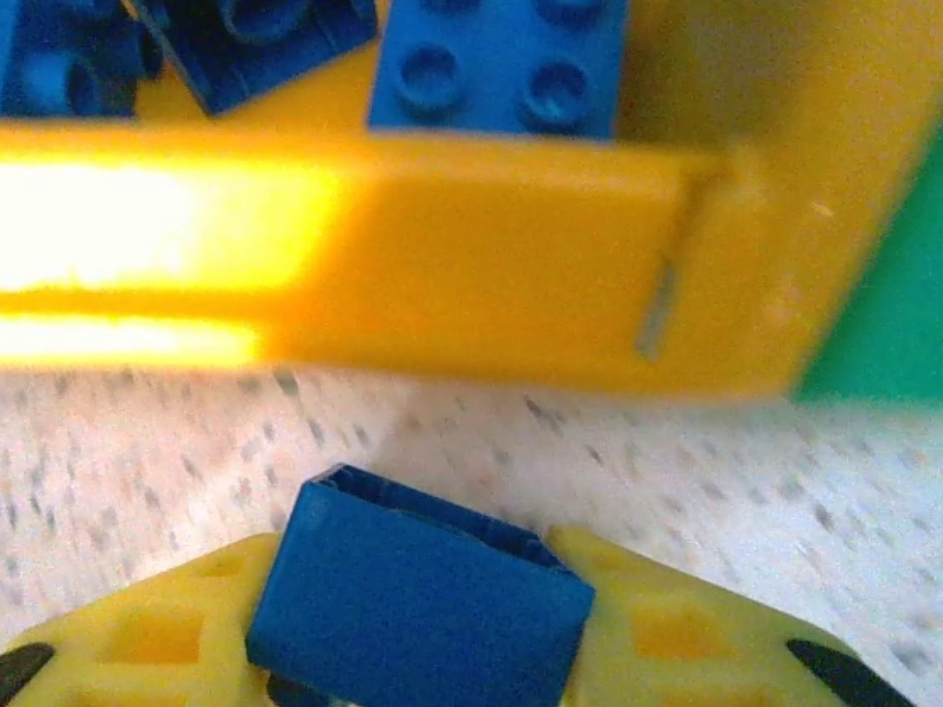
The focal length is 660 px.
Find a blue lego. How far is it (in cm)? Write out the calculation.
Pixel: (428, 586)
Edge pixels: (270, 571), (567, 680)
Span in pixels = sqrt((567 - 270)^2 + (680 - 571)^2) = 316 px
Real span ≈ 2.9 cm
Depth = focal length * real span / span in pixels = 660 * 2.9 / 316 = 6.1 cm
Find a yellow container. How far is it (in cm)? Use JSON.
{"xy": [370, 273], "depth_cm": 6.1}
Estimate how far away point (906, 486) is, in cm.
9.5
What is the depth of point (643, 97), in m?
0.084
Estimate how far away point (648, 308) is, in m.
0.062
